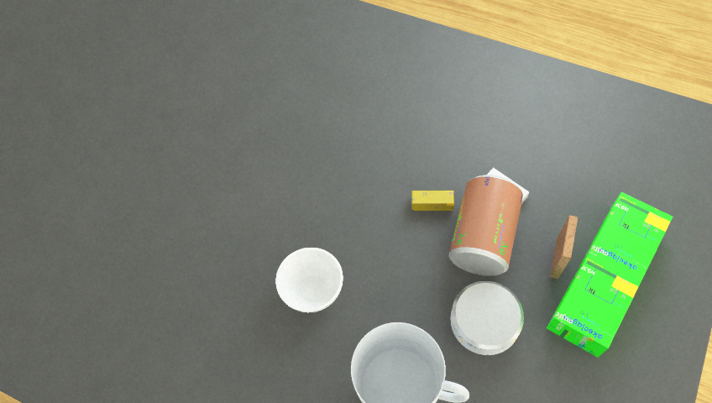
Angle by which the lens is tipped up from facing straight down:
27 deg
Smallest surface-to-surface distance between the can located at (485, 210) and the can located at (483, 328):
1.5 cm
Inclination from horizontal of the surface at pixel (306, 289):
0 deg
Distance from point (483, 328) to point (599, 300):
14.0 cm
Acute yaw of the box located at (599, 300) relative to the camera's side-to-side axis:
57 deg
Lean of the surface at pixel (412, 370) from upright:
90 deg
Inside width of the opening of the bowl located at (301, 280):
7.8 cm
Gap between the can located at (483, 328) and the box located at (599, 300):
3.2 cm
